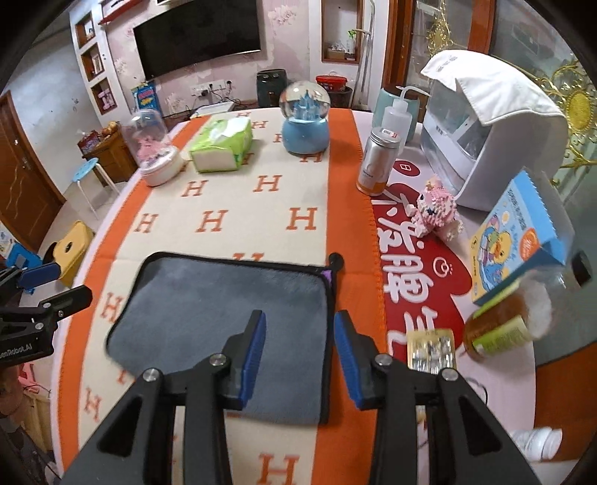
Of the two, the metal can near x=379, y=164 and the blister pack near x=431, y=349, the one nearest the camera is the blister pack.
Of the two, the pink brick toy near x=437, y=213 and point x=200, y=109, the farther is point x=200, y=109.
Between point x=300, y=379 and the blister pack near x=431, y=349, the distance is 16.4 cm.
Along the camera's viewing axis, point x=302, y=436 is 19.2 cm out.
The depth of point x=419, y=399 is 6.4 cm.
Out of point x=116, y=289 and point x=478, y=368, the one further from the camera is point x=116, y=289.
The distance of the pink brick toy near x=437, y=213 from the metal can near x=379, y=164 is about 11.7 cm.
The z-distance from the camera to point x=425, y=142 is 43.2 cm.
